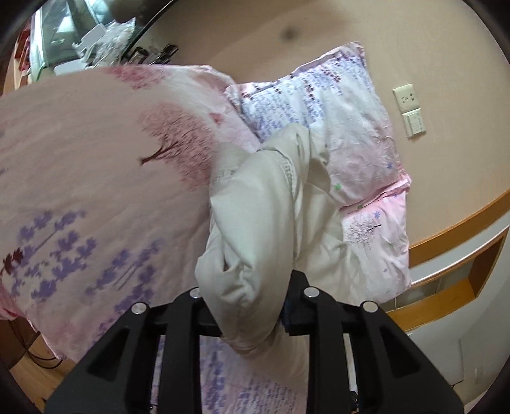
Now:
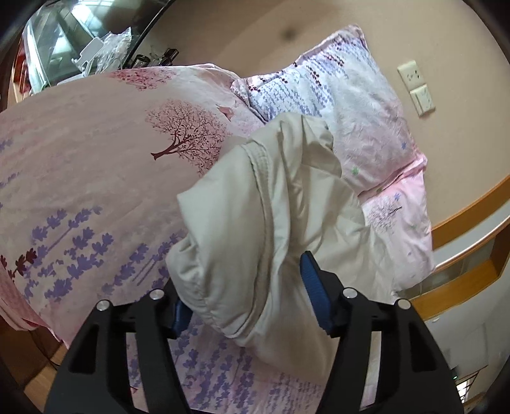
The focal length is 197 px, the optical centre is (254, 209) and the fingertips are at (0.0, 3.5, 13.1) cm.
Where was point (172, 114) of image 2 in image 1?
[162, 117]
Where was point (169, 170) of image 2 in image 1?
[155, 176]
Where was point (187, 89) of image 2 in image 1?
[180, 92]
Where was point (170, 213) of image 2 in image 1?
[153, 220]
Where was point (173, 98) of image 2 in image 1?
[165, 101]
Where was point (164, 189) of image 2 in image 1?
[148, 196]
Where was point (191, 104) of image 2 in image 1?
[182, 108]
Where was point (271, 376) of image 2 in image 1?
[241, 381]
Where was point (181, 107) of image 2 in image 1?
[172, 110]
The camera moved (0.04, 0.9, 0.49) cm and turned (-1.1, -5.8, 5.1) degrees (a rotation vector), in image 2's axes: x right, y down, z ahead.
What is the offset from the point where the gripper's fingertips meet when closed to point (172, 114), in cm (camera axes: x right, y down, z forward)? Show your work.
Same point in image 1: (162, 117)
Lens distortion: too large to triangulate
Depth ≈ 18.4 cm
Right of the camera ≈ -9.1 cm
Down from the camera ≈ -10.5 cm
From the fingertips = (right, down, depth) - fingertips = (-9.1, -10.5, 18.4) - (0.0, 3.5, 13.1) = (-9.1, -14.0, 5.3) cm
Between the fingers? no
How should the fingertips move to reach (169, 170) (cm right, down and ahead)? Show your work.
Same point in image 1: (155, 176)
Lens distortion: too large to triangulate
Depth ≈ 15.3 cm
Right of the camera ≈ -7.2 cm
Down from the camera ≈ -3.3 cm
From the fingertips = (right, down, depth) - fingertips = (-7.2, -3.3, 15.3) - (0.0, 3.5, 13.1) = (-7.2, -6.8, 2.2) cm
Between the fingers? no
